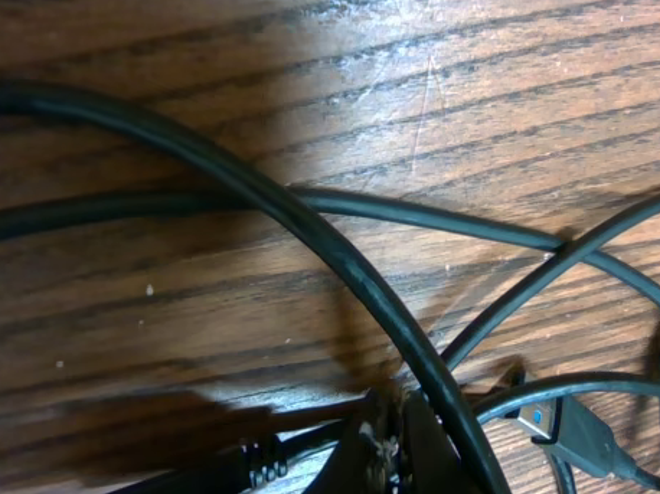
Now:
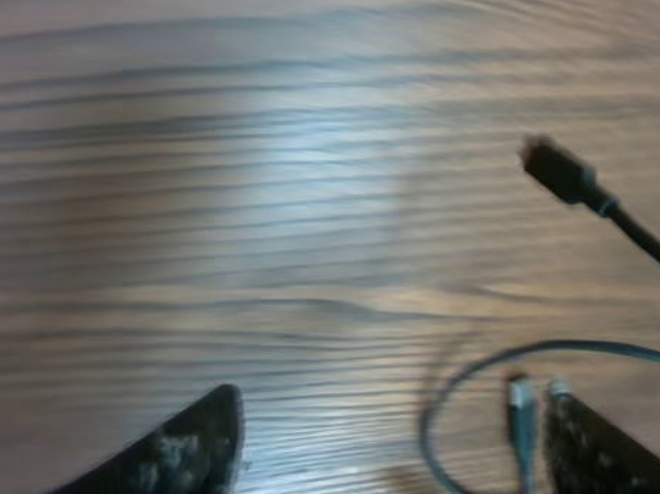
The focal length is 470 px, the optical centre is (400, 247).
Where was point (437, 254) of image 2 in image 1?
[508, 132]
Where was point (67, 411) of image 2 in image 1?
out of view
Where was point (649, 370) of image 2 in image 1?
out of view
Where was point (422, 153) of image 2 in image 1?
out of view
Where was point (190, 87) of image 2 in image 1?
out of view
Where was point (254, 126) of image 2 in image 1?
out of view
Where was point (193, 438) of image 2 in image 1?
on the gripper
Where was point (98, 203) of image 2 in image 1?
out of view
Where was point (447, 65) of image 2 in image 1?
out of view
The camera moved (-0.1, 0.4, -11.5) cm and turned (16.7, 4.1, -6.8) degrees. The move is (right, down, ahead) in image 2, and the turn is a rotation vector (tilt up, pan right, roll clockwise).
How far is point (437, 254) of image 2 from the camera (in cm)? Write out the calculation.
Match in image 1: (508, 132)
Lens distortion: small
With the camera's turn undone = (508, 132) rotated by (-16.7, -4.1, 6.8) degrees = (475, 283)
Parallax in x = 475 - 437 = 38 px
Pixels from centre = 475 - 400 = 75 px
Depth = (focal length * move right - pixels from centre * move ahead) / parallax = (470 * (-0.1) - 75 * (-11.5)) / 38 = (-47 - (-862.5)) / 38 = 815.5 / 38 = 21.5 cm
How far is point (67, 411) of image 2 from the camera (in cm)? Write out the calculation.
Match in image 1: out of view, so can't triangulate
Depth by eye: about 16.6 cm
